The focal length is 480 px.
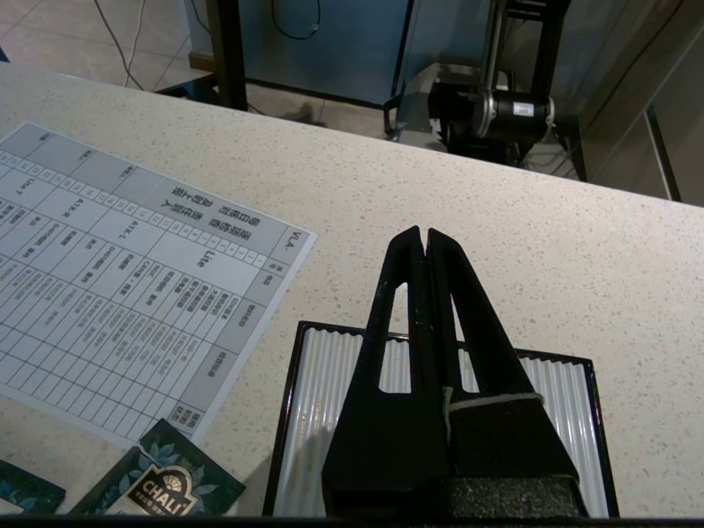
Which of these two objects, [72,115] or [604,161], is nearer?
[72,115]

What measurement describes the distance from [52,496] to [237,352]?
13.2cm

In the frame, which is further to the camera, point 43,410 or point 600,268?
point 600,268

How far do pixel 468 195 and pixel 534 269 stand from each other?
9.8 cm

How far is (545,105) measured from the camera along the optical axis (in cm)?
115.9

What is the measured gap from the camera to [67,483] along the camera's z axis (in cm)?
29.2

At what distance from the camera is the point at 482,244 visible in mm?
433

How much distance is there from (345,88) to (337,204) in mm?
1461

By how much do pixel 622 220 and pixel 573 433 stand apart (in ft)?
1.177

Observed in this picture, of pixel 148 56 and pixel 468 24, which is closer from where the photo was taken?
pixel 468 24

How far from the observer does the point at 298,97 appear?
5.912ft

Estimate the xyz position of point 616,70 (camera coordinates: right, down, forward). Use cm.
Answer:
(85.4, -62.4, 148.8)

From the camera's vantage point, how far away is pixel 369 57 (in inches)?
65.40

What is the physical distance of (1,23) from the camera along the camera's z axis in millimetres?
1735

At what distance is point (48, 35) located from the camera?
1733mm

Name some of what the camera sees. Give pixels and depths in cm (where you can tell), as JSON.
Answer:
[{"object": "printed sheet", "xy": [82, 279], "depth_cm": 36.8}, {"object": "thin white string", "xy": [492, 399]}, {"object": "black box", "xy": [323, 411], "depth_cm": 18.2}]

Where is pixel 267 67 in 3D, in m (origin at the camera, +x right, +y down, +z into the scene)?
(-0.297, -0.699, 1.731)

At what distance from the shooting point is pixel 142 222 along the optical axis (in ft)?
1.320
